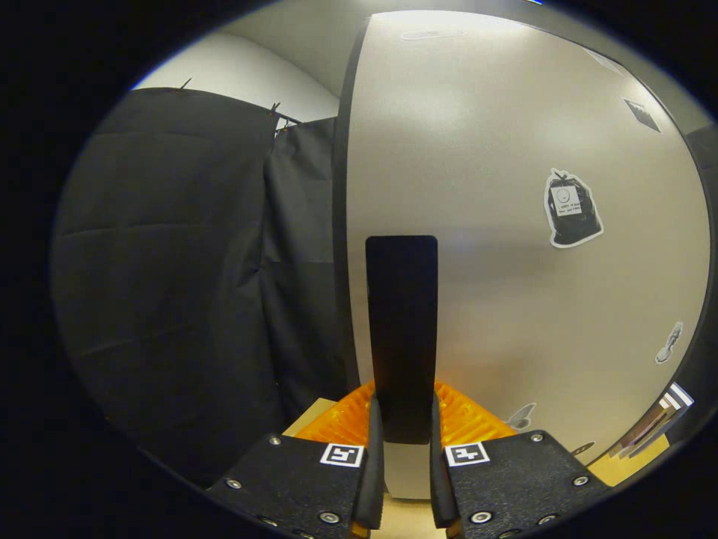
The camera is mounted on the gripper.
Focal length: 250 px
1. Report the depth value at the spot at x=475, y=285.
0.132 meters
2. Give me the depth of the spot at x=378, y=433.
0.083 meters
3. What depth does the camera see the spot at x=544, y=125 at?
0.096 meters
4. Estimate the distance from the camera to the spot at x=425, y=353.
0.106 meters
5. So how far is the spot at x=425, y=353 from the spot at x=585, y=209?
0.142 meters
